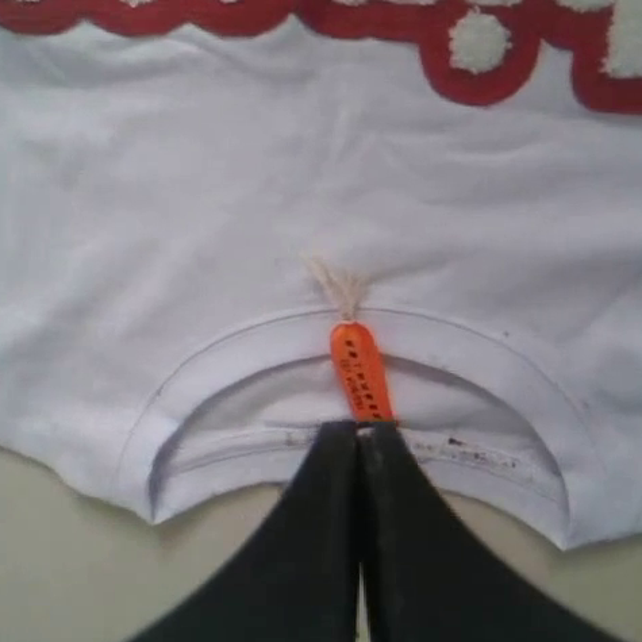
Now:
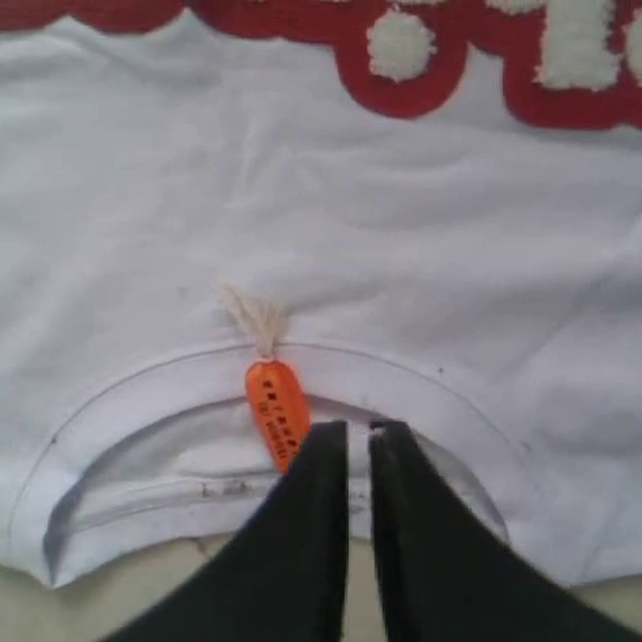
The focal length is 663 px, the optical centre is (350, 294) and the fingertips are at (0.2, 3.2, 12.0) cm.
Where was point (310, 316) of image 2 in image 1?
[388, 285]
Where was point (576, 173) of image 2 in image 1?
[638, 155]
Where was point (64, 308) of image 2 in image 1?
[172, 276]
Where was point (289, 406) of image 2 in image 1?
[366, 364]
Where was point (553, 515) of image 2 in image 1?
[608, 470]
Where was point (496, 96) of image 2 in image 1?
[565, 85]
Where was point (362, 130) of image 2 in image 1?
[442, 117]
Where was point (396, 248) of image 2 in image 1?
[469, 223]
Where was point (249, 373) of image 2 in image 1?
[333, 334]
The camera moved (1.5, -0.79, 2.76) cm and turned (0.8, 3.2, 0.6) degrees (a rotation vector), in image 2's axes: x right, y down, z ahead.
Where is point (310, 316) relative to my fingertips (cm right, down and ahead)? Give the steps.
Same point in image 1: (388, 285)
Lens distortion: small
With the camera's turn undone = (388, 285) rotated by (-0.8, -3.2, -0.6) degrees = (351, 294)
Disparity in x = 351 - 310 = 41 px
Pixels from centre = 351 - 350 = 1 px
Depth = (focal length × move right - pixels from centre × move ahead) / disparity = (663 × 1.5 - 1 × 2.76) / 41 = (994.5 - 2.76) / 41 = 991.74 / 41 = 24.2 cm
Right of the camera = (x - centre x) × depth / focal length = (310 - 350) × 24.2 / 663 = -1.5 cm
Down from the camera = (y - centre y) × depth / focal length = (316 - 294) × 24.2 / 663 = 0.8 cm
From the fingertips = (right, down, depth) - fingertips = (-1.5, 0.8, 24.2) - (0.2, 3.2, 12.0) = (-1.7, -2.4, 12.2) cm
Would closing now pinch that exact spot? no
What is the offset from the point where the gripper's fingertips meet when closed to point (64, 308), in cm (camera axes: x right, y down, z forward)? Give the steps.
Same point in image 1: (172, 276)
Lens distortion: small
With the camera's turn undone = (172, 276) rotated by (-0.8, -3.2, -0.6) degrees = (132, 287)
Disparity in x = 132 - 64 = 68 px
Pixels from centre = 132 - 350 = -218 px
Depth = (focal length × move right - pixels from centre × move ahead) / disparity = (663 × 1.5 - (-218) × 2.76) / 68 = (994.5 - (-601.68)) / 68 = 1596.18 / 68 = 23.5 cm
Right of the camera = (x - centre x) × depth / focal length = (64 - 350) × 23.5 / 663 = -10.1 cm
Down from the camera = (y - centre y) × depth / focal length = (308 - 294) × 23.5 / 663 = 0.5 cm
From the fingertips = (right, down, depth) - fingertips = (-10.1, 0.5, 23.5) - (0.2, 3.2, 12.0) = (-10.3, -2.7, 11.5) cm
Would closing now pinch that exact spot? no
